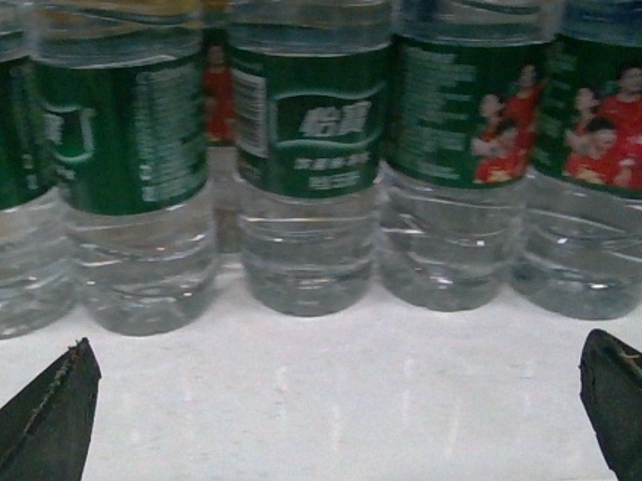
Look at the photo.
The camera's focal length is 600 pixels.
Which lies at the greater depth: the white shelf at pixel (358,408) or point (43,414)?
The white shelf at pixel (358,408).
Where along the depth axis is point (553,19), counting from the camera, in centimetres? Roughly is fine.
22 centimetres.
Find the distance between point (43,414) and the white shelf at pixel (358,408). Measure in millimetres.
158 millimetres.
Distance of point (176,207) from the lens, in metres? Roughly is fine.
0.22 metres.
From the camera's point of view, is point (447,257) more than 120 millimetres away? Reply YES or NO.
YES.
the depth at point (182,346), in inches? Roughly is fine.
10 inches.
